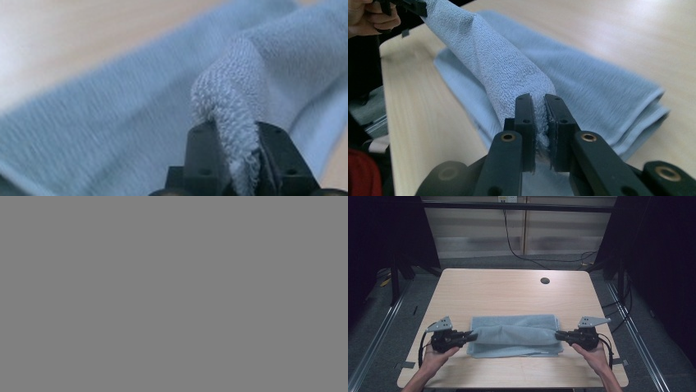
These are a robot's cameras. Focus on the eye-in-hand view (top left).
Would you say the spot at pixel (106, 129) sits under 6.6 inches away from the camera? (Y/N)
N
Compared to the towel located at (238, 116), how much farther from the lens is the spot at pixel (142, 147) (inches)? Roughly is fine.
4
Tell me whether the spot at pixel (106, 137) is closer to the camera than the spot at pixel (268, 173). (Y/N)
N
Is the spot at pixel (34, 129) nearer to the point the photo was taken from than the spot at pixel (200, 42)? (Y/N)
Y
